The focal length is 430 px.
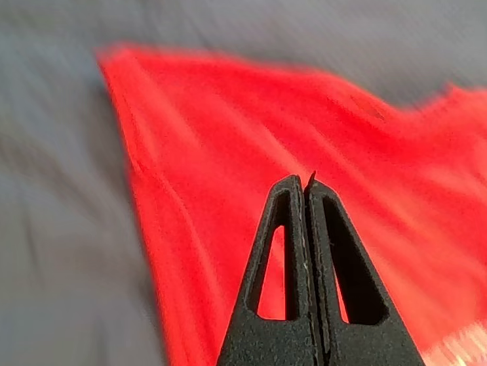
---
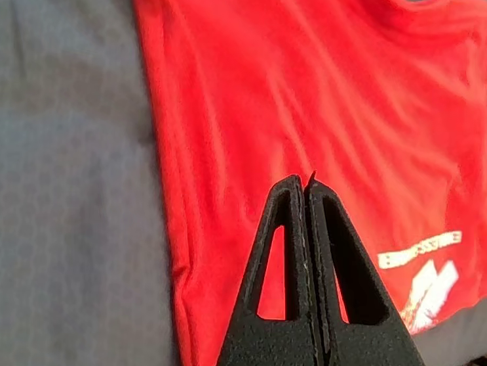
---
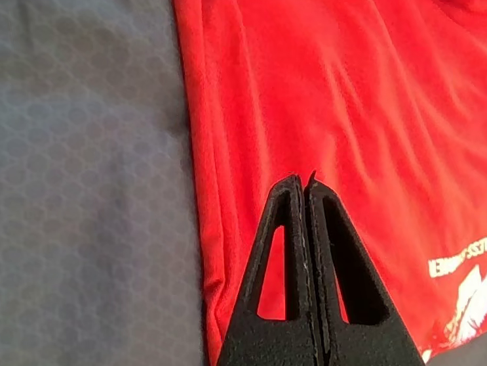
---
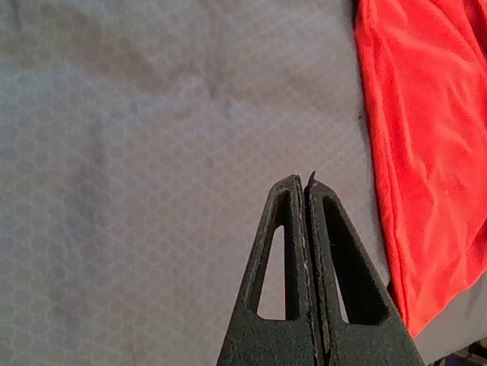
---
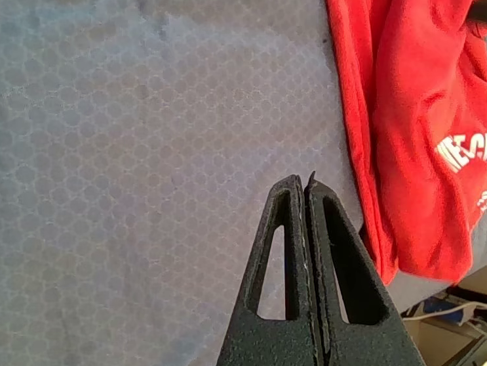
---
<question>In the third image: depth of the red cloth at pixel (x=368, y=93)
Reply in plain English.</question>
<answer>The scene depth at the red cloth at pixel (x=368, y=93) is 8.6 inches.</answer>
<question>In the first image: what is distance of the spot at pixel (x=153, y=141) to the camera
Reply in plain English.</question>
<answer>The z-distance from the camera to the spot at pixel (x=153, y=141) is 9.0 inches.</answer>
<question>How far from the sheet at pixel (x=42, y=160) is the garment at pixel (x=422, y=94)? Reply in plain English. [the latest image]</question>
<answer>Measured point to point, the garment at pixel (x=422, y=94) and the sheet at pixel (x=42, y=160) are 9.2 inches apart.</answer>
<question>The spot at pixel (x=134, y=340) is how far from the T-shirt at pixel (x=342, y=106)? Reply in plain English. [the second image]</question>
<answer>The T-shirt at pixel (x=342, y=106) and the spot at pixel (x=134, y=340) are 7.1 inches apart.</answer>
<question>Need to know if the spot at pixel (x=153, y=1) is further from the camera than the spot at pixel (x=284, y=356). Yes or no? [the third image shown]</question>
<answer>yes</answer>
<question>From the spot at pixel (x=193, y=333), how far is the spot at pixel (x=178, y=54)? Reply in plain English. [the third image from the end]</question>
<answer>distance from the spot at pixel (x=193, y=333) to the spot at pixel (x=178, y=54) is roughly 4.5 inches</answer>
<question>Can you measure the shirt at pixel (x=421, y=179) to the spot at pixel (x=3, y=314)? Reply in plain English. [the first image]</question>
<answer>The real-world distance between the shirt at pixel (x=421, y=179) and the spot at pixel (x=3, y=314) is approximately 11.1 inches.</answer>
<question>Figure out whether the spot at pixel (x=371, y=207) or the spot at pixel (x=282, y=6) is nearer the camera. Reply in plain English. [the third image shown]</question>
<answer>Between the spot at pixel (x=282, y=6) and the spot at pixel (x=371, y=207), the one closer to the camera is the spot at pixel (x=282, y=6).</answer>
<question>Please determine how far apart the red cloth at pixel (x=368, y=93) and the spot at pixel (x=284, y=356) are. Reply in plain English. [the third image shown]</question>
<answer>The estimated distance from the spot at pixel (x=284, y=356) to the red cloth at pixel (x=368, y=93) is 6.8 inches.</answer>
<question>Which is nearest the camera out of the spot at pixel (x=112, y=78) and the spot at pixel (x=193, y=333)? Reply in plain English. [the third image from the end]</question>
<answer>When the spot at pixel (x=112, y=78) and the spot at pixel (x=193, y=333) are compared by distance to the camera, the closer is the spot at pixel (x=112, y=78).</answer>
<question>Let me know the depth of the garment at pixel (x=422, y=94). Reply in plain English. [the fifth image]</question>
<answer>The garment at pixel (x=422, y=94) lies at roughly 11.1 inches from the camera.</answer>
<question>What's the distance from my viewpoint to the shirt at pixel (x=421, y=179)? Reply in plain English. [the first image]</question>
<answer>The estimated depth of the shirt at pixel (x=421, y=179) from the camera is 12.6 inches.</answer>
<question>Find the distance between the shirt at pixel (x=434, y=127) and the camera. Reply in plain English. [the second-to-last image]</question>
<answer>The image puts the shirt at pixel (x=434, y=127) at a depth of 13.3 inches.</answer>
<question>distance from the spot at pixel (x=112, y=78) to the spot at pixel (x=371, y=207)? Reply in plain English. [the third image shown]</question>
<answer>Going straight from the spot at pixel (x=112, y=78) to the spot at pixel (x=371, y=207) covers 5.5 inches.</answer>
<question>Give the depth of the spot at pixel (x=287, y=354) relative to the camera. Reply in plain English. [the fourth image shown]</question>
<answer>Judging by eye, the spot at pixel (x=287, y=354) is 3.0 inches from the camera.</answer>
